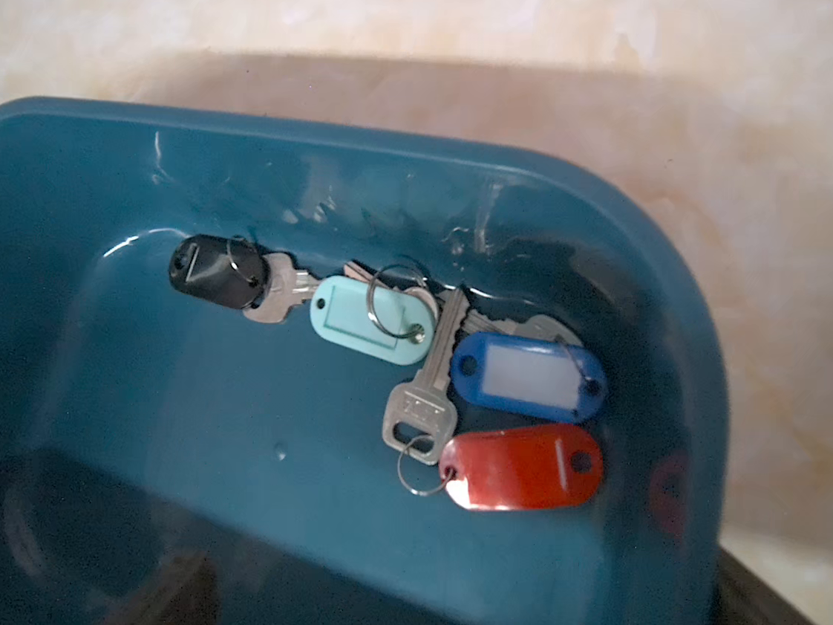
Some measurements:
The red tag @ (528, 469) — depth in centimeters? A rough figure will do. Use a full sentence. The distance from the camera to the red tag @ (528, 469) is 15 cm.
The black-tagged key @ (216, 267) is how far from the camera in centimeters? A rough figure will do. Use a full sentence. From where the picture was taken, the black-tagged key @ (216, 267) is about 19 cm away.
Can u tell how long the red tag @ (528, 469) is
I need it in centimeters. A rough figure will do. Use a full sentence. Along its longest axis, the red tag @ (528, 469) measures 5 cm.
